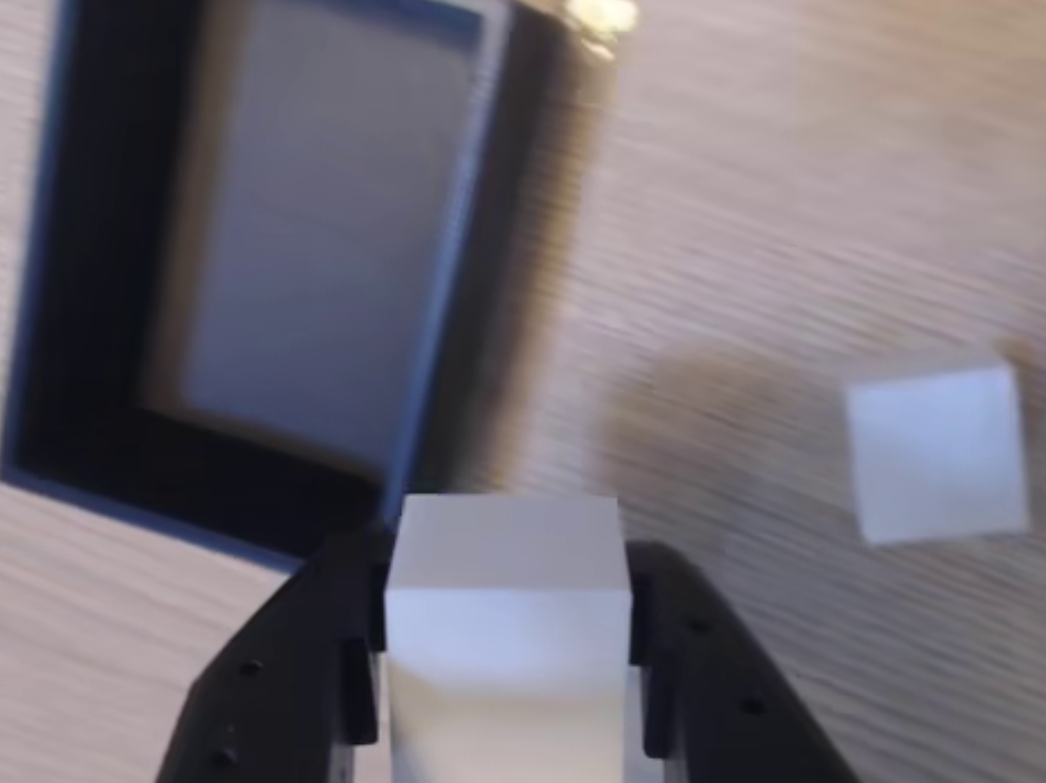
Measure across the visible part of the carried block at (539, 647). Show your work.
Real span: about 3.4 cm
Edges: (387, 647), (627, 647)
Span in the image = 627 - 387 = 240 px
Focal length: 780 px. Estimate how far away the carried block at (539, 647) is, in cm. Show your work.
Distance from the camera = focal length * real span / span in the image = 780 * 3.4 / 240 = 11.1 cm
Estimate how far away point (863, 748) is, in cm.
17.4
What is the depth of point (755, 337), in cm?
16.3
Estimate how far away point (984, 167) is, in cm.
15.1
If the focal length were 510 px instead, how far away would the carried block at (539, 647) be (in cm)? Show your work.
Distance from the camera = focal length * real span / span in the image = 510 * 3.4 / 240 = 7.2 cm
